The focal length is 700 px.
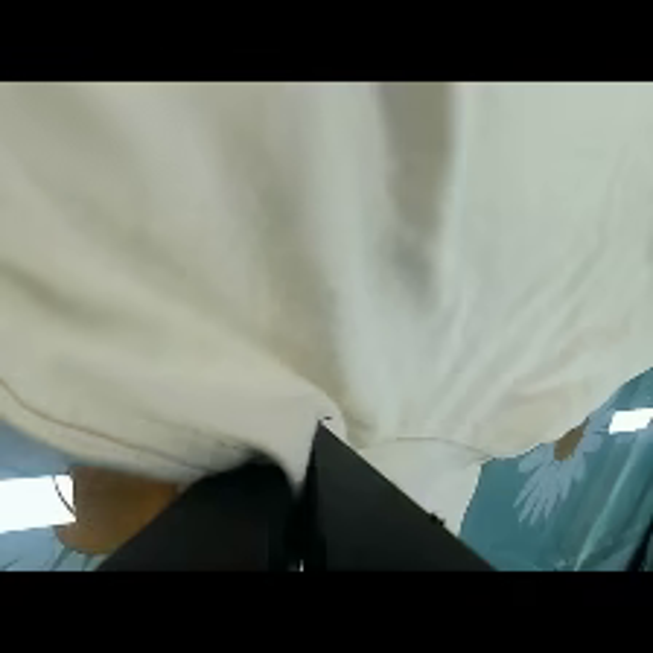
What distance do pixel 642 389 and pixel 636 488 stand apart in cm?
12.5

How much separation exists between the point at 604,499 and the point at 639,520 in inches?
4.73

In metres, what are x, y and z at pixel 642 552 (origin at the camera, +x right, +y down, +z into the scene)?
(0.319, 0.203, 0.660)

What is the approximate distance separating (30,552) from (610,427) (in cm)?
40.1

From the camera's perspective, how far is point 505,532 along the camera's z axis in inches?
16.01

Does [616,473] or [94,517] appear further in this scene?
[616,473]

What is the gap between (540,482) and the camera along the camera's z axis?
41.8 centimetres

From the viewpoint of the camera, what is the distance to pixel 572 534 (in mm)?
496

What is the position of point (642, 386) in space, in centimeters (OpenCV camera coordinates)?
(23.3, 3.3, 48.2)

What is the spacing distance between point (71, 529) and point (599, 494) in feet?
1.39

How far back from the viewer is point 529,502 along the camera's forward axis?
0.42 meters

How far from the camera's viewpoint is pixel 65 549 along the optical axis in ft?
0.62

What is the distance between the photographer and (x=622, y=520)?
572 mm

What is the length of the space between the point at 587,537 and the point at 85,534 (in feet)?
1.44

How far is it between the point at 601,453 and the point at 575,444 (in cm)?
5.6

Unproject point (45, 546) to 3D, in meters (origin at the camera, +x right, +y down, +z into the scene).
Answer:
(-0.068, 0.055, 0.184)

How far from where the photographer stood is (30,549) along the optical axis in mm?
181

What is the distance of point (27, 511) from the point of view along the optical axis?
0.565ft

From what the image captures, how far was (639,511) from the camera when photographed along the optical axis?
1.962 feet
